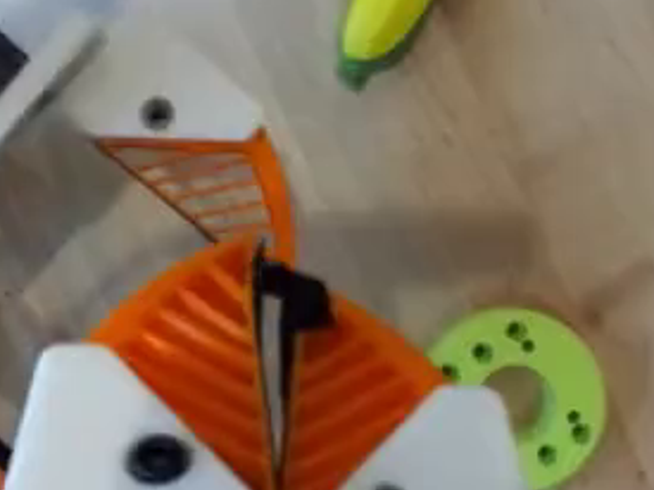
Query: Please tell me the depth of the spot at (417, 170) as seen from the camera. [centimeters] Just the number.
Result: 43.3
Query: depth from camera for the spot at (360, 72)
[centimeters] Just the number.
Result: 40.8
Query: Please tell me the depth of the spot at (243, 22) as seen from the camera. [centimeters] Just the number.
Result: 42.5
